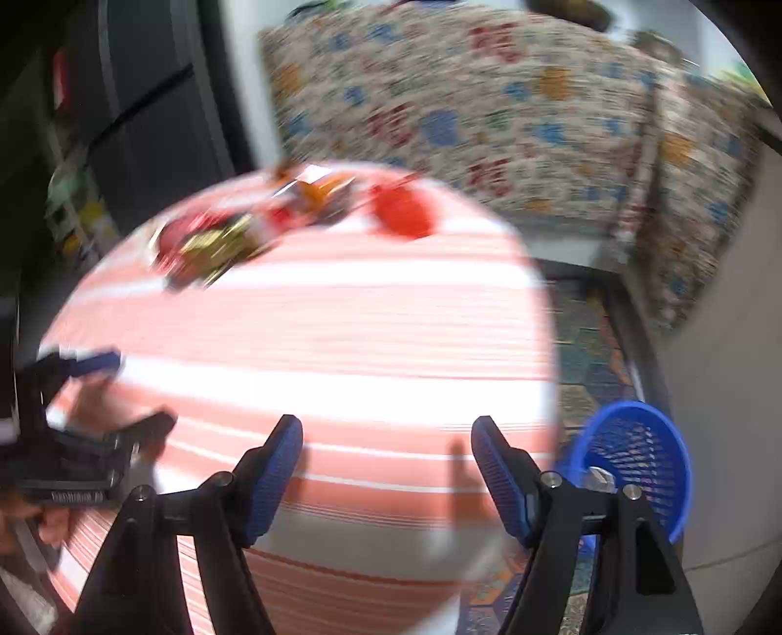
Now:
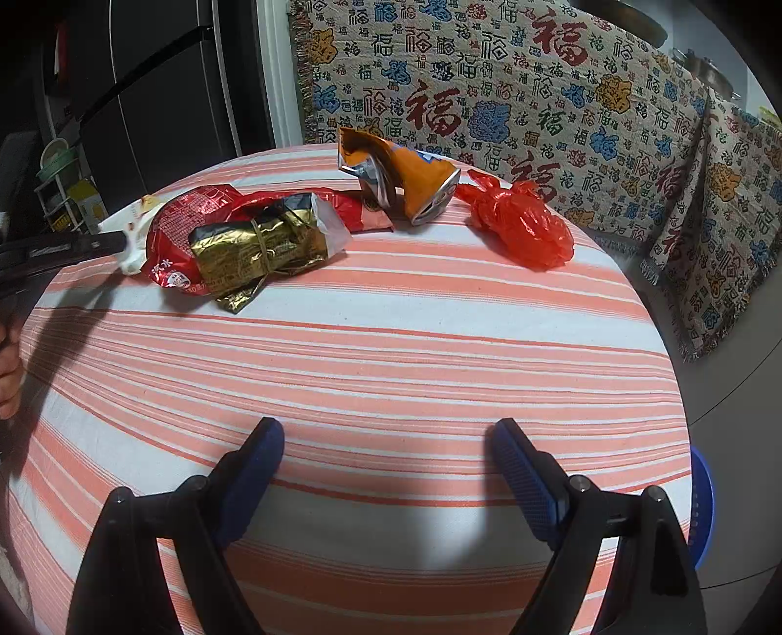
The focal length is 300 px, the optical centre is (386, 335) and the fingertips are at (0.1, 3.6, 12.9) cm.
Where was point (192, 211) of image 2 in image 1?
[184, 226]
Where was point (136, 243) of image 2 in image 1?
[151, 250]
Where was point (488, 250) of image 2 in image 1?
[376, 232]
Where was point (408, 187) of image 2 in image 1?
[312, 197]
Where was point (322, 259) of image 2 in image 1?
[261, 249]
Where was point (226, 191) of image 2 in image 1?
[205, 211]
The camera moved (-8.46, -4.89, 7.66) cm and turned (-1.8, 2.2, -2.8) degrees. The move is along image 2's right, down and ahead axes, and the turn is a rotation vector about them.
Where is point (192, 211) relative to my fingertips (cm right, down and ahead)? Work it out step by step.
Match in image 1: (184, 226)
Lens distortion: too large to triangulate
Depth by eye ≈ 15.8 cm
Right of the camera ≈ -13.0 cm
Down from the camera ≈ -8.4 cm
From the fingertips = (right, down, depth) − fingertips = (-13.0, -8.4, 15.8) − (0.1, 3.6, 12.9) = (-13.1, -12.0, 2.9) cm
Between the fingers? no
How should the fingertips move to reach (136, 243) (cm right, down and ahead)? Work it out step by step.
Match in image 1: (151, 250)
Lens distortion: too large to triangulate
Depth by eye ≈ 19.0 cm
Right of the camera ≈ -22.6 cm
Down from the camera ≈ -8.4 cm
From the fingertips = (right, down, depth) − fingertips = (-22.6, -8.4, 19.0) − (0.1, 3.6, 12.9) = (-22.7, -12.0, 6.1) cm
Between the fingers? no
